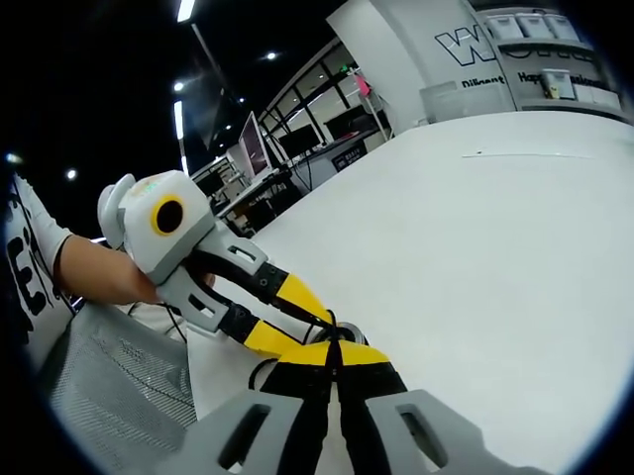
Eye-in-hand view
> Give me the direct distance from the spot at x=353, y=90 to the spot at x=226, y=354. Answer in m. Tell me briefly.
Measured in 3D, the distance from the spot at x=353, y=90 to the spot at x=226, y=354 is 3.889 metres.
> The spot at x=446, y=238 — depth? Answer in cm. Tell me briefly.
Seen from the camera, the spot at x=446, y=238 lies at a depth of 18.6 centimetres.
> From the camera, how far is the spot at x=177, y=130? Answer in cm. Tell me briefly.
The spot at x=177, y=130 appears at a camera distance of 231.6 centimetres.
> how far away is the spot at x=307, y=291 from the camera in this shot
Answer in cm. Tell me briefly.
The distance between the lens and the spot at x=307, y=291 is 14.5 centimetres.
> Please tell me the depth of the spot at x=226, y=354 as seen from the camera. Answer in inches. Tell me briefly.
The spot at x=226, y=354 is at a depth of 7.8 inches.
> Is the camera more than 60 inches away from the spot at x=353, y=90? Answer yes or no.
Yes.
